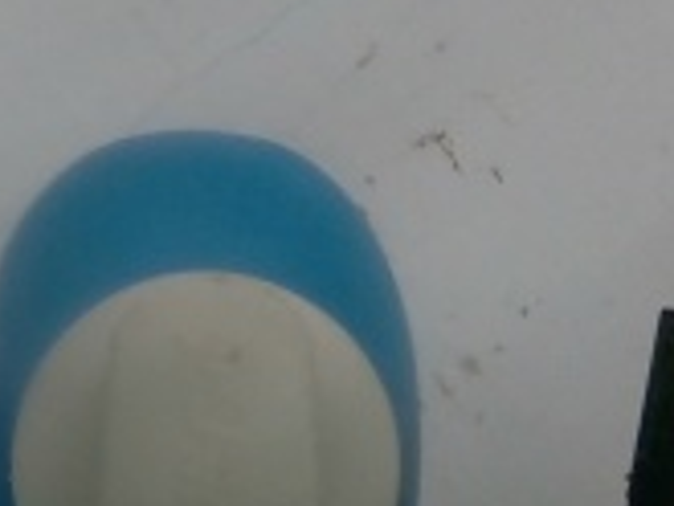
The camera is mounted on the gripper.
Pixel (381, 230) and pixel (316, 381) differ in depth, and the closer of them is pixel (316, 381).
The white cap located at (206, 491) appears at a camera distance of 64 mm.
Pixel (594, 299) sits 281 mm from the camera.
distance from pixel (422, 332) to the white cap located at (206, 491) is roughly 210 mm
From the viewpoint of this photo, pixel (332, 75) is 271 mm away.
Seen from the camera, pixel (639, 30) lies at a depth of 289 mm.
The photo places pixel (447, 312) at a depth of 272 mm.
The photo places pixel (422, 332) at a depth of 270 mm.
